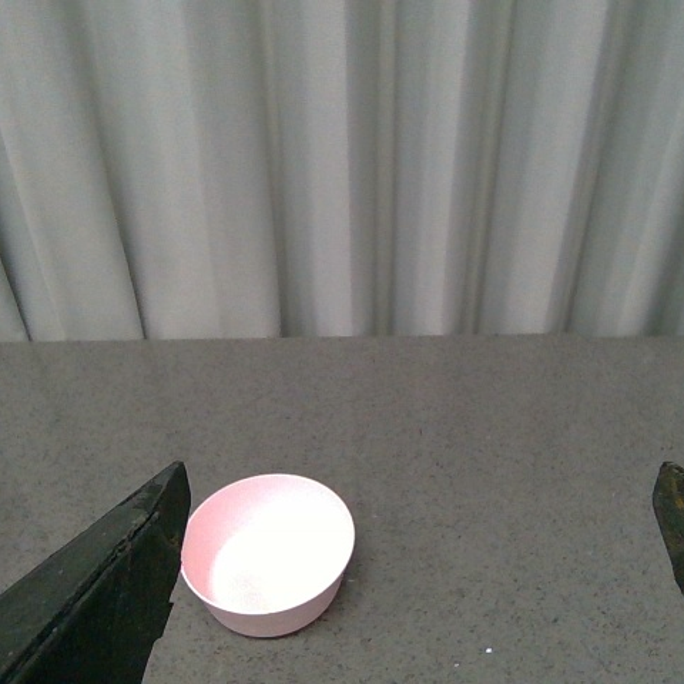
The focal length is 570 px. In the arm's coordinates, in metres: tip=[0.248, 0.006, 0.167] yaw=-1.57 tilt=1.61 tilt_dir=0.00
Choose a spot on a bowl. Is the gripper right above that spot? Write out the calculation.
Bowl: at (267, 553)
Where the gripper would land: below the picture
Offset right in the picture ≈ -0.088 m
Offset up in the picture ≈ 0.237 m
Picture right, in the arm's axes = (cos(yaw), sin(yaw)) = (cos(-1.57), sin(-1.57)) = (0.001, -1.000)
Picture up, in the arm's axes = (-sin(yaw), cos(yaw)) = (1.000, 0.001)
Move = offset right * picture right + offset up * picture up = -0.088 * (0.001, -1.000) + 0.237 * (1.000, 0.001) = (0.237, 0.088) m
Goal = tip + move = (0.248, 0.006) + (0.237, 0.088) = (0.485, 0.094) m
Distance to move = sqrt(0.237^2 + 0.088^2) = 0.253 m
Lined up (within 0.02 m)? 0.253 >= 0.02, so no
